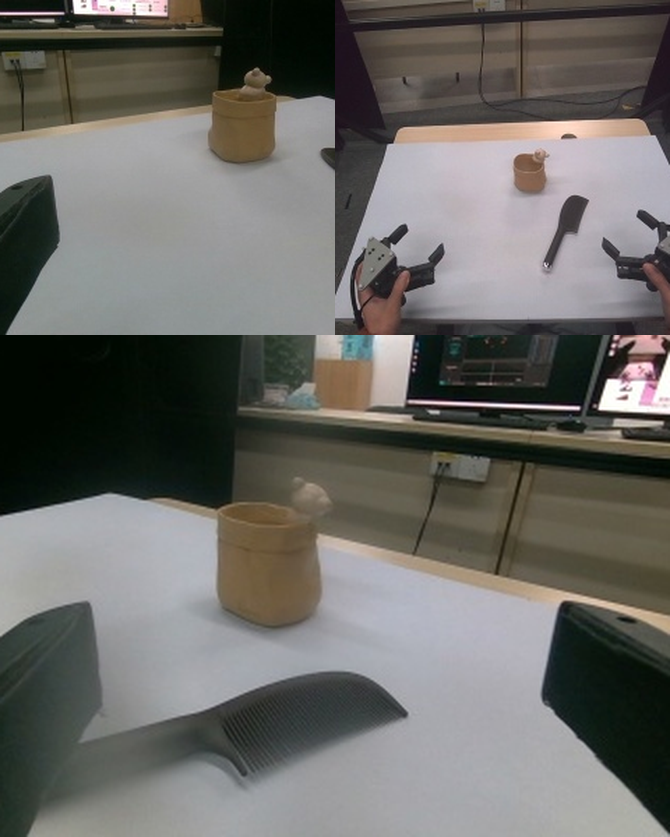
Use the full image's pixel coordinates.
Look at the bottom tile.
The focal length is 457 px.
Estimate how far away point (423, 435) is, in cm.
144.0
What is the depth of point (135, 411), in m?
1.494
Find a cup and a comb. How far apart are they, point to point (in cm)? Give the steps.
Cup: pixel (268, 563), depth ≈ 32.3 cm
Comb: pixel (256, 733), depth ≈ 23.1 cm
Difference in the image plane ≈ 9.0 cm
Depth difference = 32.3 - 23.1 = 9.2 cm
Straight-line distance = √(difference in the image plane² + depth difference²) = √(9.0² + 9.2²) = 12.9 cm
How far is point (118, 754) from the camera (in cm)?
21.7
